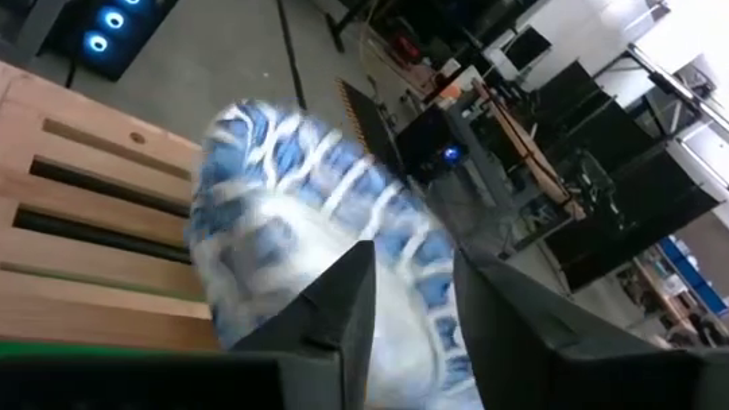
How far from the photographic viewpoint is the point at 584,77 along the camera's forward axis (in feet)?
12.00

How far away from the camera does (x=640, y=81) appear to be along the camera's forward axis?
394.6cm

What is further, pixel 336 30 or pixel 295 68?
pixel 336 30

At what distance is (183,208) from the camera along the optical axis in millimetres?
222

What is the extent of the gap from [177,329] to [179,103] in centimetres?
192.4

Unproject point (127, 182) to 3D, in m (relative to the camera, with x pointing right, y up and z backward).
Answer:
(-0.110, 0.010, -0.207)

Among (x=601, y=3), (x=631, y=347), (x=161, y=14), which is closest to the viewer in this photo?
(x=631, y=347)

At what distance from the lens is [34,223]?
0.17 m

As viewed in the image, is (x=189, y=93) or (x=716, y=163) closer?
(x=189, y=93)

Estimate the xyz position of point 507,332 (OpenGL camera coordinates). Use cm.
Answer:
(2.5, -2.2, -7.6)

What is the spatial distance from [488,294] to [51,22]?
177.2cm

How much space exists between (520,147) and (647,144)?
1119 millimetres

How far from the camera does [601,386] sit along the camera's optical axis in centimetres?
5.0

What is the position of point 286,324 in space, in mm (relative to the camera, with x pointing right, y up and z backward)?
(-12, -18, -67)

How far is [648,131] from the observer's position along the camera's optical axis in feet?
10.92

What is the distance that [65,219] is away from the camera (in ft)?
0.58

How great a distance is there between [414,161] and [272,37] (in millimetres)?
1378

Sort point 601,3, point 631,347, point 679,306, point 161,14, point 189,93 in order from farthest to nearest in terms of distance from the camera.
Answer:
point 601,3 > point 679,306 > point 189,93 > point 161,14 > point 631,347

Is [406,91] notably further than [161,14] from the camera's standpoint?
Yes

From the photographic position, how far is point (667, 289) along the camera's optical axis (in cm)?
369.9

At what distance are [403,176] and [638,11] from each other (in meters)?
2.88

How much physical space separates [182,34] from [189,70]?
0.29 metres

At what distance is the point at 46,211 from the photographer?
0.17 meters
